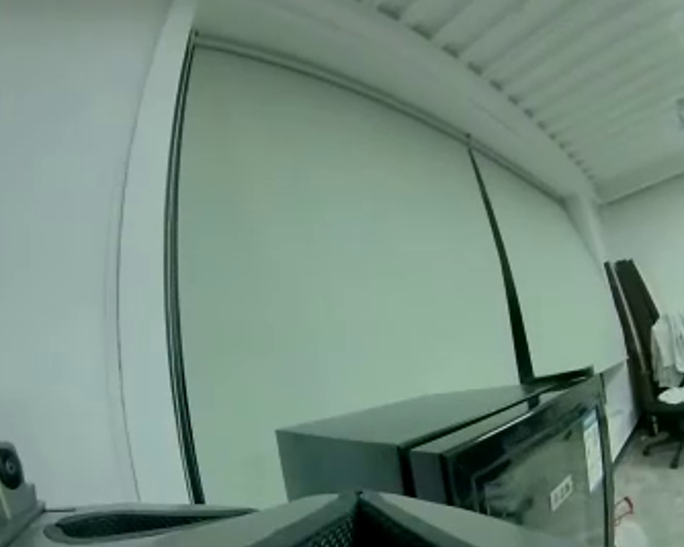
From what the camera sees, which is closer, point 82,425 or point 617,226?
point 82,425

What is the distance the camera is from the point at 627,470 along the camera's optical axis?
4.985ft

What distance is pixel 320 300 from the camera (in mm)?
1068

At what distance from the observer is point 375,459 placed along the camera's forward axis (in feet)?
0.83

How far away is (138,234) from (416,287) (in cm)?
107.0

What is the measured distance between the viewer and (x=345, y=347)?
41.21 inches

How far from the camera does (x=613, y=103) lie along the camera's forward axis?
2.15 metres

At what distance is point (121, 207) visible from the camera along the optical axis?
69.0cm

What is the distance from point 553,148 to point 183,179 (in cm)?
333.6

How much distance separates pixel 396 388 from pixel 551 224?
8.407ft

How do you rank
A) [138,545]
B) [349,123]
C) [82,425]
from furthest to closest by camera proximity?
[349,123], [82,425], [138,545]

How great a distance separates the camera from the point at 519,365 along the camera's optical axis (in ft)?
5.29

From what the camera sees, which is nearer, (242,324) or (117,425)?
(117,425)

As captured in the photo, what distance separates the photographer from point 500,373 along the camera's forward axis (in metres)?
1.49

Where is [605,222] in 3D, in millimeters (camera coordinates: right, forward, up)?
(3415, 3371, 846)

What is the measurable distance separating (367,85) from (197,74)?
0.91m

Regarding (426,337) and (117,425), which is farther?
(426,337)

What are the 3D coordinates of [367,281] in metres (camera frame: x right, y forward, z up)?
(0.100, 1.216, -0.030)

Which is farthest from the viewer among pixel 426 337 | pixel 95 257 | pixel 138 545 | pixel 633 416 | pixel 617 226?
pixel 617 226

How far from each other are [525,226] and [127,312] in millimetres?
2585

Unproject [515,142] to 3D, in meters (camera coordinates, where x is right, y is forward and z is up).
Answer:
(1.455, 2.455, 1.192)

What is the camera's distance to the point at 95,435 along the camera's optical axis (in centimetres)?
48.2

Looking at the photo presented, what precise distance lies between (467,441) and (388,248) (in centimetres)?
117.2
